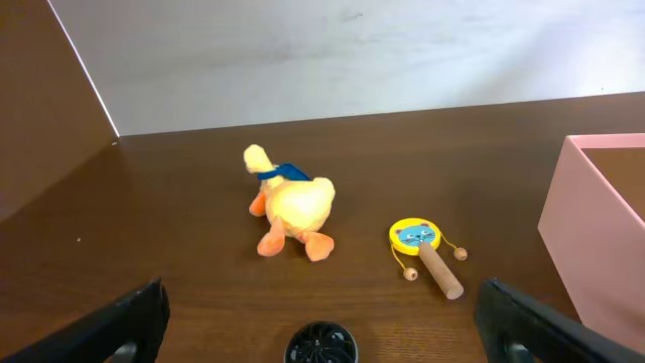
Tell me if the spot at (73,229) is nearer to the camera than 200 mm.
no

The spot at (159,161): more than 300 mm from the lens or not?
yes

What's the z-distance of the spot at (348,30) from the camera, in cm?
54.4 cm

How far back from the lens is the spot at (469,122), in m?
0.536 m

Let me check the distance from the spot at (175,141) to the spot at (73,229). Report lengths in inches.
10.0 in

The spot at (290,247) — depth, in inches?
13.9 in

